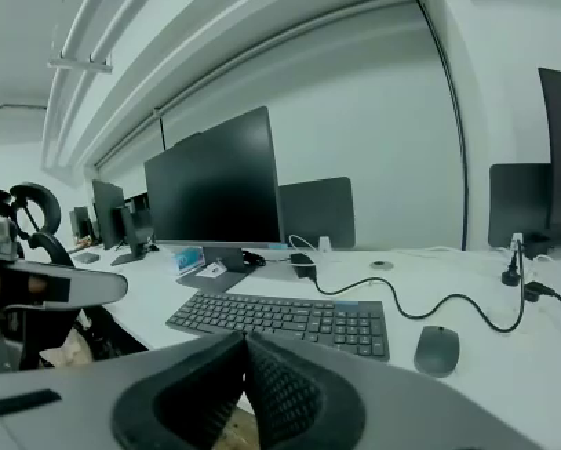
Taking the spot at 268,360 as the reference, the spot at 203,46 is farther away by 76.6 centimeters.
Between the spot at 210,109 and the spot at 206,261, the one closer to the camera is the spot at 206,261.
Looking through the camera, the spot at 332,180 is about 67.2 centimeters away.
Measured from the camera, the spot at 120,123 is 140.2 centimeters away.
Seen from the camera, the spot at 133,71 lies at a depth of 105.5 centimeters.
The spot at 120,123 lies at a distance from the spot at 332,180 of about 186.6 centimeters.
